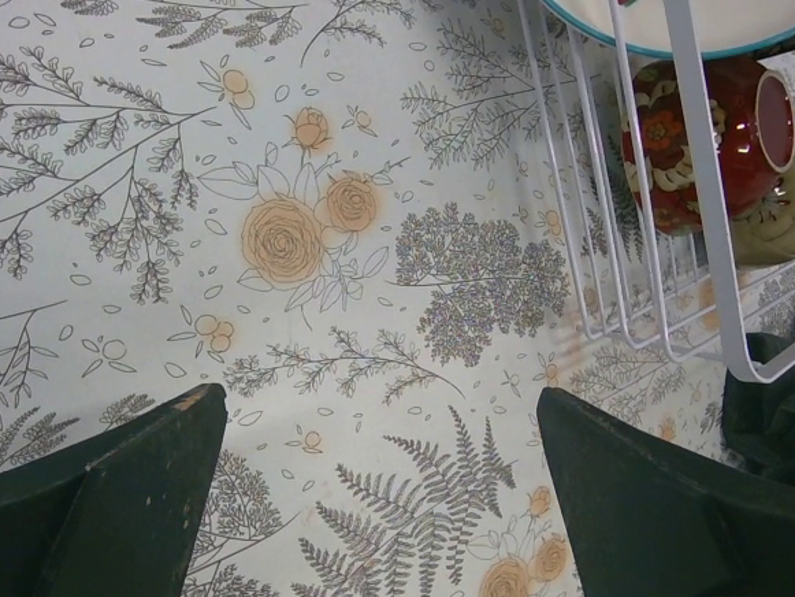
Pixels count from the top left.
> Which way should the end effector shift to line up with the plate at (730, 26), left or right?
right
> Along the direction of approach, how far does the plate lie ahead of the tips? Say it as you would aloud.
twenty-one centimetres
